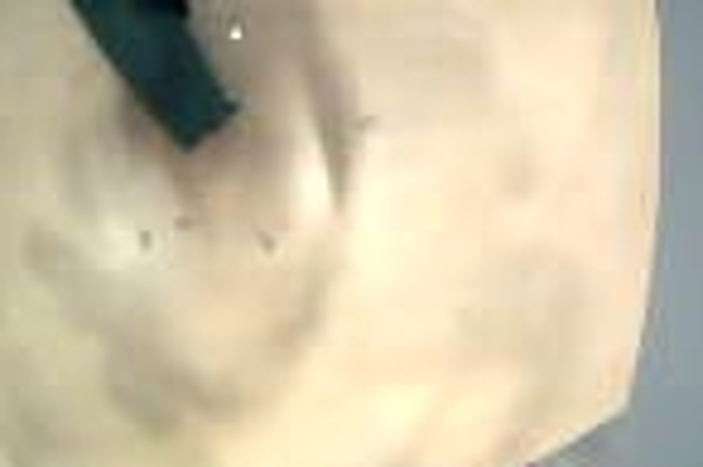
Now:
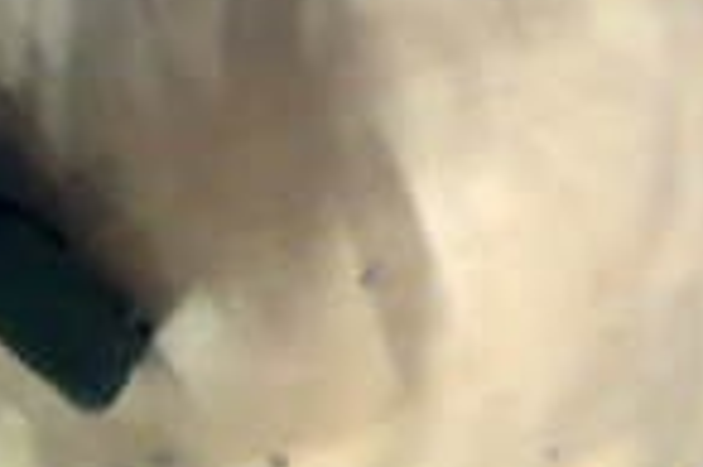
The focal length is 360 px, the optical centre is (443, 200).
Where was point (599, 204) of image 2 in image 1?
[513, 135]
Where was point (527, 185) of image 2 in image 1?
[468, 106]
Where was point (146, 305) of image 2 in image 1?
[224, 109]
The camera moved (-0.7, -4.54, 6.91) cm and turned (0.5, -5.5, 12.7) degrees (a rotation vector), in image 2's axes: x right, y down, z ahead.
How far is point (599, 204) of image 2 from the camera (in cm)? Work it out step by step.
Same point in image 1: (513, 135)
Lens distortion: too large to triangulate
Estimated depth ≈ 12.2 cm
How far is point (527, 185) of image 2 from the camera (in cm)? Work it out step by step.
Same point in image 1: (468, 106)
Lens distortion: small
With the camera's turn undone = (468, 106) rotated by (-0.5, 5.5, -12.7) degrees = (481, 101)
Disparity in y = 101 - 185 = -84 px
Pixels from centre = 101 - 200 = -99 px
Depth = (focal length × move down - pixels from centre × move ahead) / disparity = (360 × (-4.54) - (-99) × 6.91) / (-84) = (-1634.4 - (-684.09)) / (-84) = -950.31 / (-84) = 11.3 cm
